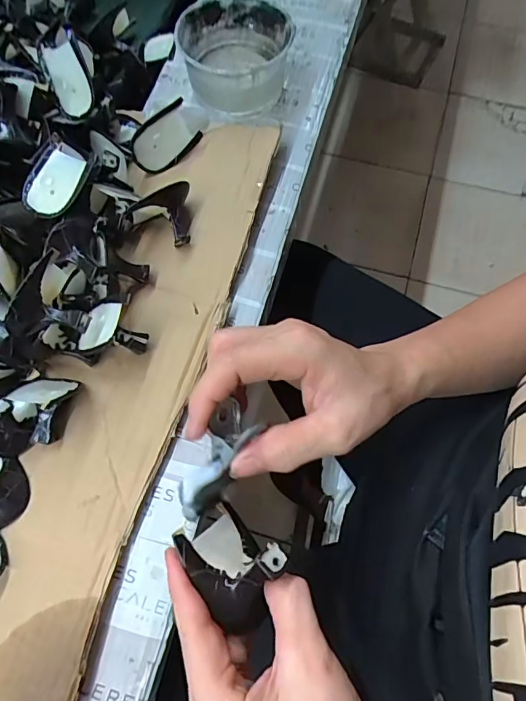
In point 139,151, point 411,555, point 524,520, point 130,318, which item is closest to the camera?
point 524,520

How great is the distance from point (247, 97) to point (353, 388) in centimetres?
36.6

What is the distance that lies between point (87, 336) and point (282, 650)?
0.858 feet

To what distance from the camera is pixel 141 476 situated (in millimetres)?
354

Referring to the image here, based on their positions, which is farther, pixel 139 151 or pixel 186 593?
pixel 139 151

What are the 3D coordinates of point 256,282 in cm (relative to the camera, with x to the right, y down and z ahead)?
(-0.6, -6.3, 43.0)

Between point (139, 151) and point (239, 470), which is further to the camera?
point (139, 151)

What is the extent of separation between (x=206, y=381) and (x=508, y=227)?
1582 millimetres

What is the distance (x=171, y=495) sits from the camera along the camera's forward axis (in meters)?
0.36

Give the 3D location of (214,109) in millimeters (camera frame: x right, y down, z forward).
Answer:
(-51, -254, 489)

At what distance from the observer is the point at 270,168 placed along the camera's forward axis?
0.46 metres

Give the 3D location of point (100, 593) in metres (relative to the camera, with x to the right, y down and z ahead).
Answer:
(-0.113, 0.169, 0.323)

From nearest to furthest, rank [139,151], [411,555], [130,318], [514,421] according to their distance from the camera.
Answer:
1. [514,421]
2. [411,555]
3. [130,318]
4. [139,151]

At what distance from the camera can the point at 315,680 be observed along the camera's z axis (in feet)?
0.71

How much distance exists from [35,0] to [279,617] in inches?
27.50

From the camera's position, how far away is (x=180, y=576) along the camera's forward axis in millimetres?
250

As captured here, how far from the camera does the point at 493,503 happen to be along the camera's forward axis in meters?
0.25

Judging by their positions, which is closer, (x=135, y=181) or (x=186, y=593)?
(x=186, y=593)

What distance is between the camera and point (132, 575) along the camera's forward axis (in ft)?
1.12

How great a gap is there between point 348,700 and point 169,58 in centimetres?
61.4

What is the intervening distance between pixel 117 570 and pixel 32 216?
0.29m

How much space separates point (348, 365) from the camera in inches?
10.24

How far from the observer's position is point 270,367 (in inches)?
9.70
